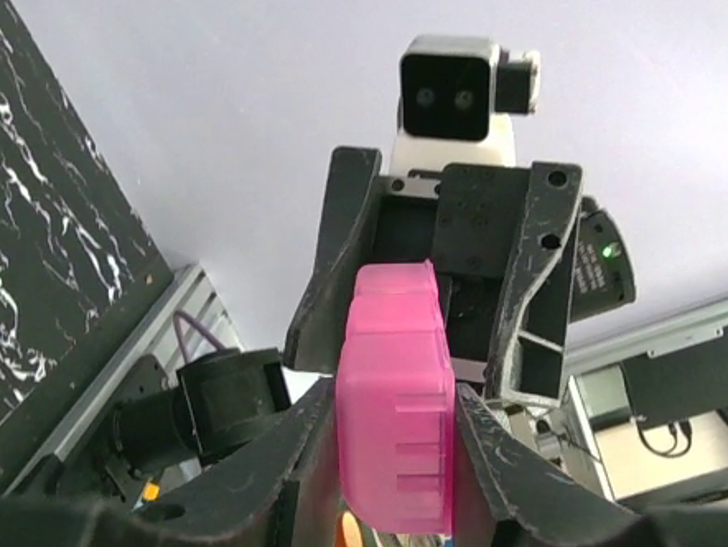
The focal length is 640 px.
Of the spot at pixel (384, 2) and the spot at pixel (37, 177), which one is farther from the camera? Tell me briefly.
That's the spot at pixel (384, 2).
Who's closer to the camera, the spot at pixel (256, 142) or the spot at pixel (373, 472)? Tell me briefly.
Looks like the spot at pixel (373, 472).
Find the distance between the spot at pixel (381, 353) and the camera. No need to be exact. Tell me briefly.
I'd say 13 cm.
Which is nearer to us in this shot, the spot at pixel (61, 460) or the spot at pixel (700, 2)? Tell me briefly.
I'd say the spot at pixel (61, 460).
